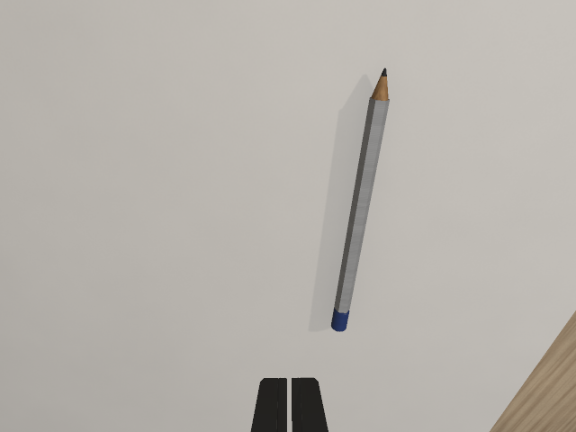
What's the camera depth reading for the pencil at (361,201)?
17.8cm
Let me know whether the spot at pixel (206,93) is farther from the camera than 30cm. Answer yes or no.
no
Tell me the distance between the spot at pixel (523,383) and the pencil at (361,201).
14.1cm
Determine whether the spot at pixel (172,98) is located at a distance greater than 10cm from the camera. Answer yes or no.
yes
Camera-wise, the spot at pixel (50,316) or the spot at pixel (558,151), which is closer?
the spot at pixel (558,151)
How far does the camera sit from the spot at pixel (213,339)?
22.6cm
